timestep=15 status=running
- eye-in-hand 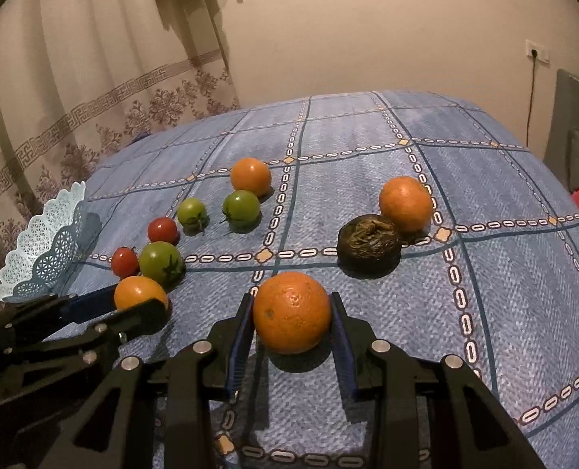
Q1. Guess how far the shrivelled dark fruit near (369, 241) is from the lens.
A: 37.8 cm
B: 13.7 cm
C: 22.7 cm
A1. B

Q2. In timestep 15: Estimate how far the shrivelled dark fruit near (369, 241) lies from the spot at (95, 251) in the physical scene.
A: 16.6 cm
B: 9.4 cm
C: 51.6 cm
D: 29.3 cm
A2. D

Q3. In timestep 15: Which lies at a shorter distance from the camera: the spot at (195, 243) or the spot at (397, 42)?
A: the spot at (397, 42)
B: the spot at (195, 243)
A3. B

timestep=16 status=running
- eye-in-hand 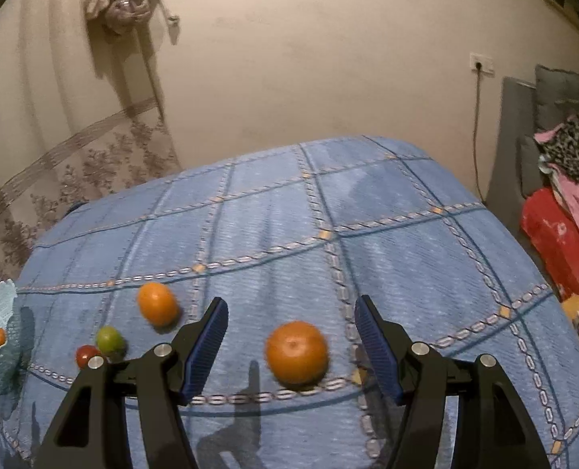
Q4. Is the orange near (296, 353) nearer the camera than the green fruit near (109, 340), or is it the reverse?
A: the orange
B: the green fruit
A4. A

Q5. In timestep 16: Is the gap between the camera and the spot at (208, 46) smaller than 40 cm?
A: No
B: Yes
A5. A

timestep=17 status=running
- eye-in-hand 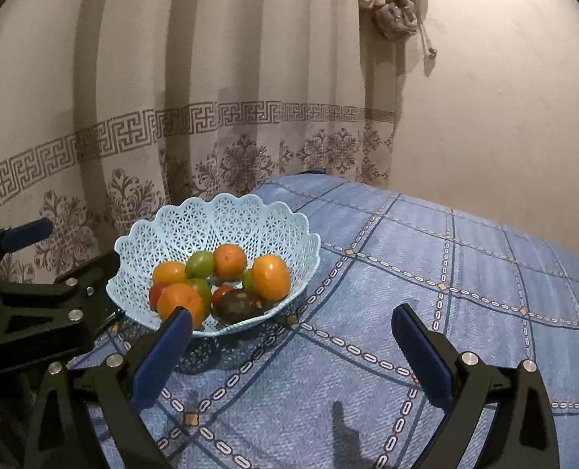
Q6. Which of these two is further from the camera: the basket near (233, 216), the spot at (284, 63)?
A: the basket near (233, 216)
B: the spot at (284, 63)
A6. B

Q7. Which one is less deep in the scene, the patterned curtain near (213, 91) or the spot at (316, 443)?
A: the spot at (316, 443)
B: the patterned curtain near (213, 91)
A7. A

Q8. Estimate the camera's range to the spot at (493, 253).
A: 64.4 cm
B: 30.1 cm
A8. B

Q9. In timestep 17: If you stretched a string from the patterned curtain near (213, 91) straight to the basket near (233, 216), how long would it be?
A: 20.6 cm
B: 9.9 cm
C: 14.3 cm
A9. A

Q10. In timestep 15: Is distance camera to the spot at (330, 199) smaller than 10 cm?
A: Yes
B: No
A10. B

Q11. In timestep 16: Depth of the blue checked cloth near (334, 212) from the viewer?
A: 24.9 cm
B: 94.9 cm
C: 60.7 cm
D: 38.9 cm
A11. A

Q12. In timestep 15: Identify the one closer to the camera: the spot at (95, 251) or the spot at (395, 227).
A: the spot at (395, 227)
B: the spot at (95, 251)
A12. A

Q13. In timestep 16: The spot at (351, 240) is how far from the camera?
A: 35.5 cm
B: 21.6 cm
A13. B

